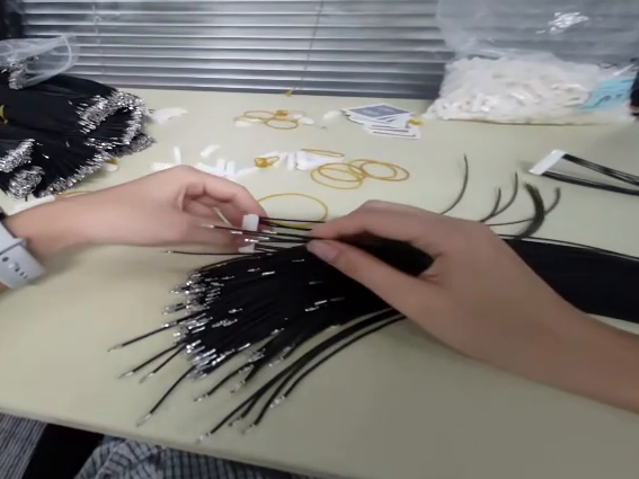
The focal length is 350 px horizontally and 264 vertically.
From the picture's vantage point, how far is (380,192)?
1.125 ft

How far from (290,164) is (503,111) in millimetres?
323

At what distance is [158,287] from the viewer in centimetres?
19.8

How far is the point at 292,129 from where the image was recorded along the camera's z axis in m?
0.433

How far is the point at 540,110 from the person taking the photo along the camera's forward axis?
53.1 centimetres

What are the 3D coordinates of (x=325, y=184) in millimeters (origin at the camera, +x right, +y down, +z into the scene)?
(6, -65, 336)

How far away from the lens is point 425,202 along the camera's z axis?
1.132ft

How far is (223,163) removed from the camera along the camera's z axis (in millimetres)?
325

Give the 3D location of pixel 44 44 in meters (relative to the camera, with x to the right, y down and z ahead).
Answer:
(-0.293, -0.289, 0.280)

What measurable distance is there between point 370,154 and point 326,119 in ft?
0.397

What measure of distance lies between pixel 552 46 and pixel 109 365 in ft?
2.095

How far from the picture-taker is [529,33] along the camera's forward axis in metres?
0.519

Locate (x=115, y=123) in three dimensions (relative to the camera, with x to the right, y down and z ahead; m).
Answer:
(-0.197, -0.152, 0.301)

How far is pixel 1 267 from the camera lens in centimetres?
13.3

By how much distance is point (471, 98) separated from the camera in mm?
523
